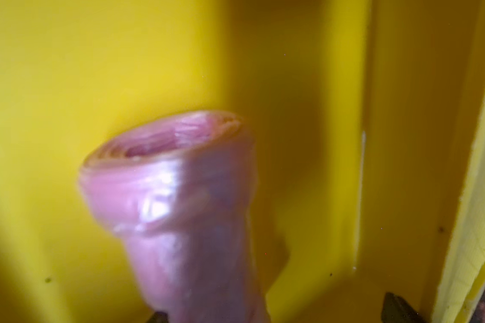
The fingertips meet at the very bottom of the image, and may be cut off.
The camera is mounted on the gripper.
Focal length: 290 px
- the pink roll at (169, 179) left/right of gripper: left
